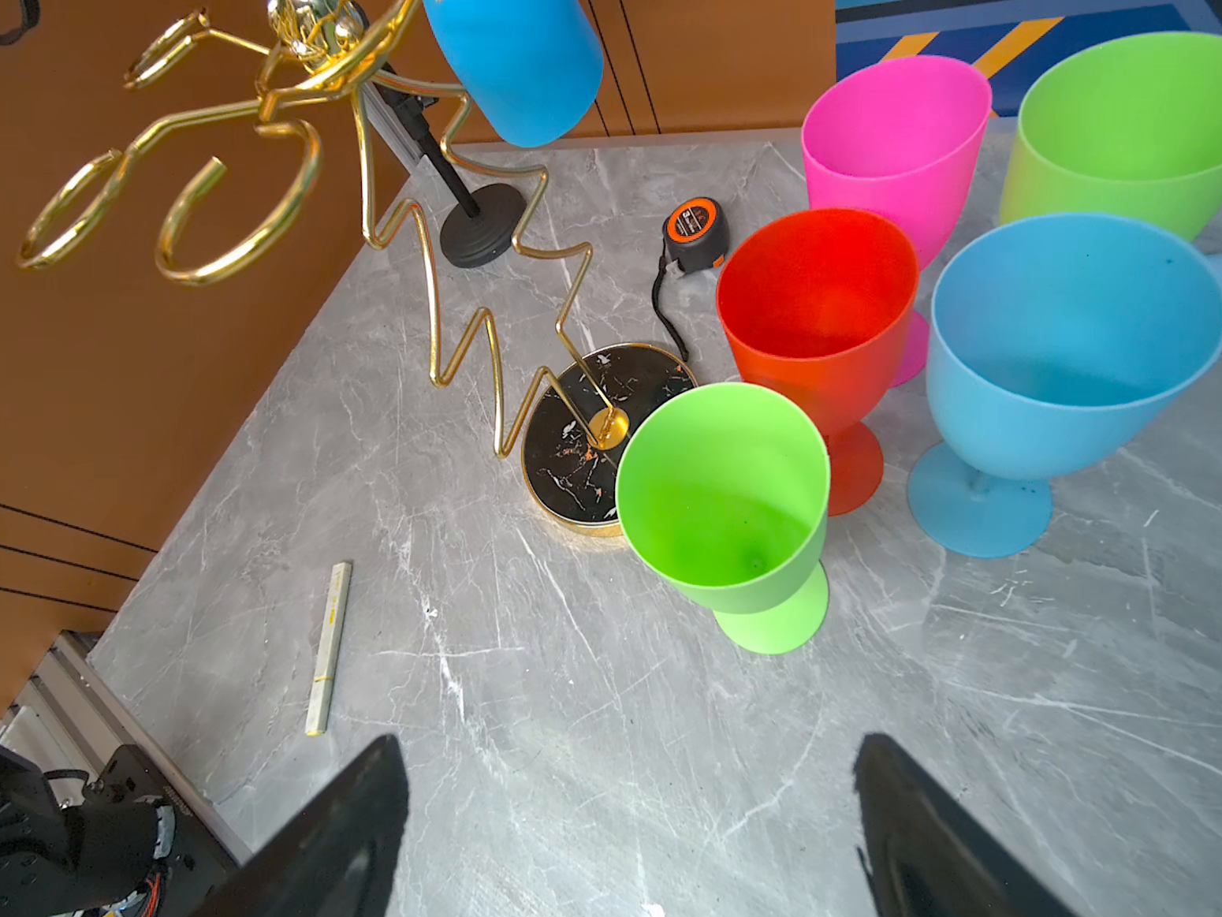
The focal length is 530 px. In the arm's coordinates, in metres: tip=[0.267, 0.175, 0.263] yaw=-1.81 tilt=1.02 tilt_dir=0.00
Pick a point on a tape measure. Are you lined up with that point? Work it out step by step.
Tape measure: at (693, 231)
Spot straight below the gripper: (788, 777)
Gap right in the picture ≈ -0.026 m
Gap up in the picture ≈ 0.386 m
Picture right, in the arm's axes = (cos(yaw), sin(yaw)) = (cos(-1.81), sin(-1.81)) = (-0.237, -0.972)
Picture up, in the arm's axes = (-sin(yaw), cos(yaw)) = (0.972, -0.237)
Move = gap right · picture right + gap up · picture up = -0.026 · (-0.237, -0.972) + 0.386 · (0.972, -0.237) = (0.381, -0.066) m
New position = tip + move = (0.267, 0.175) + (0.381, -0.066) = (0.648, 0.109) m
Distance to move = √(0.381² + (-0.066)²) = 0.387 m
Lined up (within 0.02 m)? 0.387 ≥ 0.02, so no
